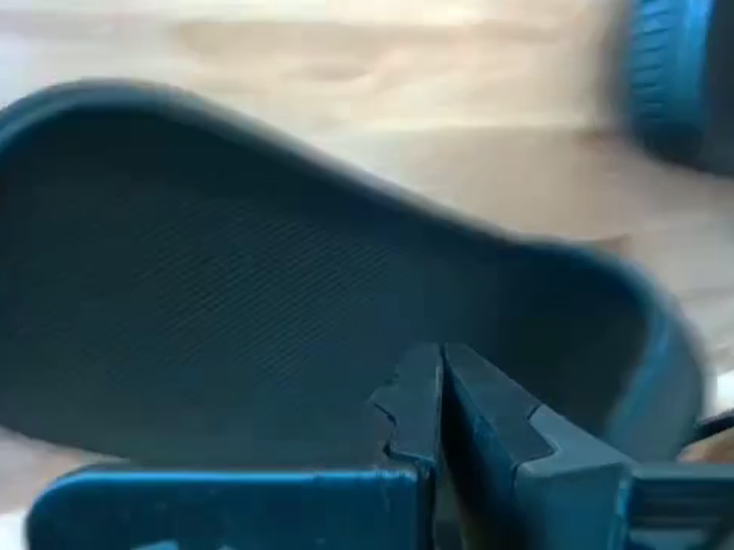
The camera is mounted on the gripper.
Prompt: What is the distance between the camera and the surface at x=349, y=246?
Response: approx. 14.9 centimetres

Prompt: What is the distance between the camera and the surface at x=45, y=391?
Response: approx. 12.5 centimetres

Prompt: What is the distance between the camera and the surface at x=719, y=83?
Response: approx. 17.1 centimetres

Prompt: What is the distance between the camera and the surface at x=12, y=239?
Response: approx. 11.7 centimetres

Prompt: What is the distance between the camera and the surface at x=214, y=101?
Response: approx. 12.8 centimetres

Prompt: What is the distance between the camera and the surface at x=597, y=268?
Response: approx. 19.2 centimetres

